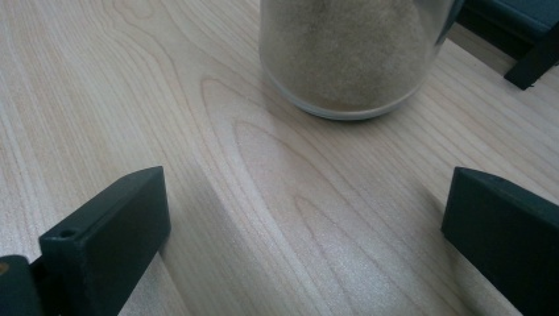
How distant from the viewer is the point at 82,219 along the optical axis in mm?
58

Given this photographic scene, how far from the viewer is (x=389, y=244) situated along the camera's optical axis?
0.325ft

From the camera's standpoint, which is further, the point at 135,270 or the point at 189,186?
the point at 189,186

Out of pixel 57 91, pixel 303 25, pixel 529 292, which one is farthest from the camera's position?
pixel 57 91

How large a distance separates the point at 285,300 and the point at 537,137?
122mm

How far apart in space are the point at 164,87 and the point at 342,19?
8.8 cm

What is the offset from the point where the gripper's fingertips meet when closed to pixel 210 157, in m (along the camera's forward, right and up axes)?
(0.003, -0.036, 0.007)

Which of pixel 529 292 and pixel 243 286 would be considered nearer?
pixel 529 292

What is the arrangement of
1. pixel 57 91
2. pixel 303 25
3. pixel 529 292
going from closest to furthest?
pixel 529 292 < pixel 303 25 < pixel 57 91

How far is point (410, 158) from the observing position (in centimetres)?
11.5

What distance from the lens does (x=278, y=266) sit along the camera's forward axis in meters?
0.096

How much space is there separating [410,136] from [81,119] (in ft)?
0.467

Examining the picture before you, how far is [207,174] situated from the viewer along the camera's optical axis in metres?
0.112

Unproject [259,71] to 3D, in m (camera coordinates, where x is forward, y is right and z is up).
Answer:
(0.137, -0.010, 0.041)

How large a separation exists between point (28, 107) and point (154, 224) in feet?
0.337

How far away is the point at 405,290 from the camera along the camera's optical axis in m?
0.092

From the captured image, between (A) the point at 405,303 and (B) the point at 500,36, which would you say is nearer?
(A) the point at 405,303

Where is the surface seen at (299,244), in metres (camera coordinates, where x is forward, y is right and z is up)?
(0.099, 0.007, -0.030)

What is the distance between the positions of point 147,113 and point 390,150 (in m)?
0.105

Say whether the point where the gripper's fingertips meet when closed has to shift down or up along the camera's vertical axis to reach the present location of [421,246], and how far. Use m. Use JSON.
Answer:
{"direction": "down", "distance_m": 0.024}

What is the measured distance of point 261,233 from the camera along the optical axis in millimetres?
101

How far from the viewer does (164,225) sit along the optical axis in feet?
0.287

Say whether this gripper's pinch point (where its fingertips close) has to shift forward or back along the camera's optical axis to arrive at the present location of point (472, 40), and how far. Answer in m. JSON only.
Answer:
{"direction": "forward", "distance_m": 0.033}

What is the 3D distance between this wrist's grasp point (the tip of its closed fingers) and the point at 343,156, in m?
0.019

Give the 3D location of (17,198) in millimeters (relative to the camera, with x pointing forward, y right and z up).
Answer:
(108, -99, -15)

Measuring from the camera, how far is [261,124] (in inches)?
4.84

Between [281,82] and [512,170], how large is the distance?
98 millimetres
